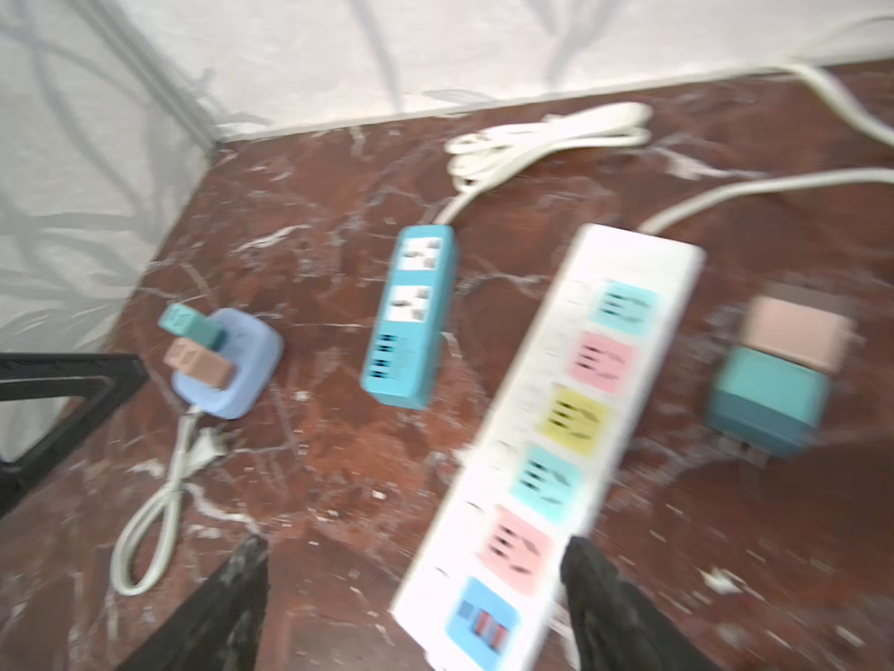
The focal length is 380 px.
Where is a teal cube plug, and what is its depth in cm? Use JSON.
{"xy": [769, 395], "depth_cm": 21.8}
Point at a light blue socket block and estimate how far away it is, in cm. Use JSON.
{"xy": [404, 343], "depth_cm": 31.8}
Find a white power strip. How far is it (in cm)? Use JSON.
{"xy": [475, 599], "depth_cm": 22.5}
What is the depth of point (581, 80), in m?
0.426
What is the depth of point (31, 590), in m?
0.394
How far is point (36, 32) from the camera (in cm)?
49.9
